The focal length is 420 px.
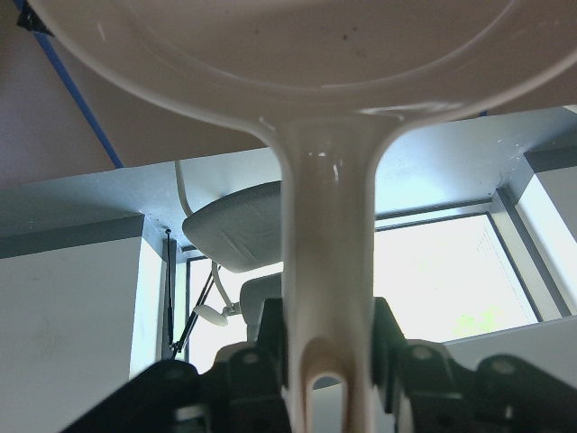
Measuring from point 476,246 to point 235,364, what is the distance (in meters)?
2.406

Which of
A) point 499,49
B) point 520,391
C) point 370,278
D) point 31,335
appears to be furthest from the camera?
point 31,335

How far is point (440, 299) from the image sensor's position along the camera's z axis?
215.8cm

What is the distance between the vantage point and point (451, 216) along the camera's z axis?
7.576ft

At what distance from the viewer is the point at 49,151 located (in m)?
0.496

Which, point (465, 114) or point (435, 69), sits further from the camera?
point (435, 69)

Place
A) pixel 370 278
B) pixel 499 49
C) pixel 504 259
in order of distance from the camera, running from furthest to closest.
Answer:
pixel 504 259, pixel 499 49, pixel 370 278

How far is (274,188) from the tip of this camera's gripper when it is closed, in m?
1.093

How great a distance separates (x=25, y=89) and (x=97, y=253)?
1558 mm

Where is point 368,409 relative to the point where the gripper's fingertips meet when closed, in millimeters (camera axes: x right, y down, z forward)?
(12, 25, -21)

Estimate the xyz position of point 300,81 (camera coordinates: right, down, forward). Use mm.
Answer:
(2, -58, 184)

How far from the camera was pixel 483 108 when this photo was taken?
0.505 ft

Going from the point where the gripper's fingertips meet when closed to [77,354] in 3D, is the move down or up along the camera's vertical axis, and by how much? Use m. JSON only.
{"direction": "down", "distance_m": 0.497}

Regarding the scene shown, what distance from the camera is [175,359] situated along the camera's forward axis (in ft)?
0.351

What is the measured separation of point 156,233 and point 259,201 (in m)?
0.976

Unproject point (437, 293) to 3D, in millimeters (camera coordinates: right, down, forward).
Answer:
(731, 404, 2174)

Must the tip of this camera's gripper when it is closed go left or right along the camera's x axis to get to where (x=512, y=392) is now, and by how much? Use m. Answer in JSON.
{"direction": "right", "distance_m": 0.038}

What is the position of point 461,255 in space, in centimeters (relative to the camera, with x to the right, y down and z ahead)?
(89.0, 21.8, 227.1)

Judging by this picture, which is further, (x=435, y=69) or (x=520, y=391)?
(x=435, y=69)

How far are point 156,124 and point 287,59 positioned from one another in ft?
1.133

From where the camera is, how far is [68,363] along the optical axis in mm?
1598

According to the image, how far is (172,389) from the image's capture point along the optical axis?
9.7 cm

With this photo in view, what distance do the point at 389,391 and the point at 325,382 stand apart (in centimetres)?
3.0

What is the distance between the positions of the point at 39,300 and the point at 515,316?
7.143 feet

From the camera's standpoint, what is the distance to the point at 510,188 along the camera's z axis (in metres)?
2.152

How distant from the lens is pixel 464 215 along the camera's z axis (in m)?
2.310

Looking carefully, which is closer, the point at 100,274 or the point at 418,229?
the point at 100,274
